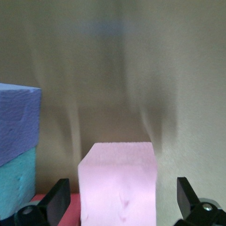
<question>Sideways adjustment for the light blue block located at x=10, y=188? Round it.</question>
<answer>Left by 0.10 m</answer>
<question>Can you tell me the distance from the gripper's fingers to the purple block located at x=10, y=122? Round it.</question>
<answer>0.11 m</answer>
